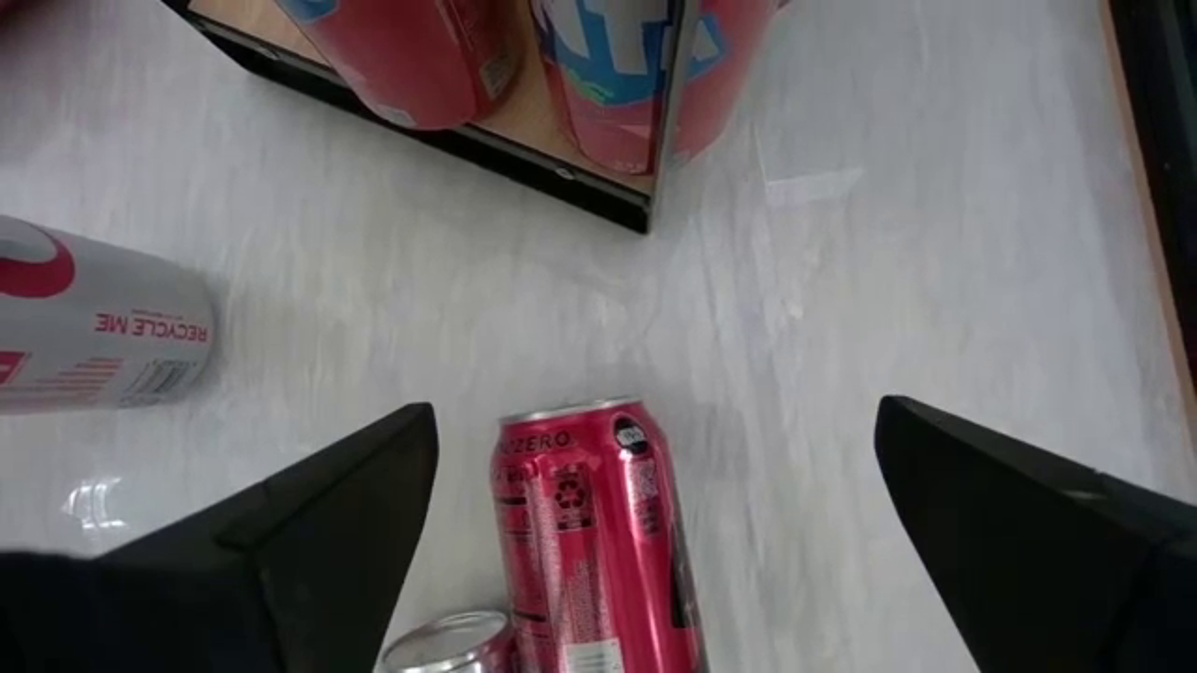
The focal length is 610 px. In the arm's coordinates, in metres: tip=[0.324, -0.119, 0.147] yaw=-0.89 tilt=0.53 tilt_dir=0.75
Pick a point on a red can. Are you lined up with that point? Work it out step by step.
Red can: pixel (582, 533)
Spot straight below the gripper: (643, 442)
Gap right in the picture ≈ -0.018 m
Gap up in the picture ≈ -0.028 m
Picture right, in the arm's axes = (cos(yaw), sin(yaw)) = (cos(-0.89), sin(-0.89)) = (0.629, -0.777)
Picture up, in the arm's axes = (-sin(yaw), cos(yaw)) = (0.777, 0.629)
Move = gap right × picture right + gap up × picture up = -0.018 × (0.629, -0.777) + (-0.028) × (0.777, 0.629) = (-0.033, -0.004) m
Target = tip + move = (0.324, -0.119) + (-0.033, -0.004) = (0.291, -0.123) m
Distance to move = √((-0.033)² + (-0.004)²) = 0.033 m
Lined up (within 0.02 m)? 0.033 ≥ 0.02, so no
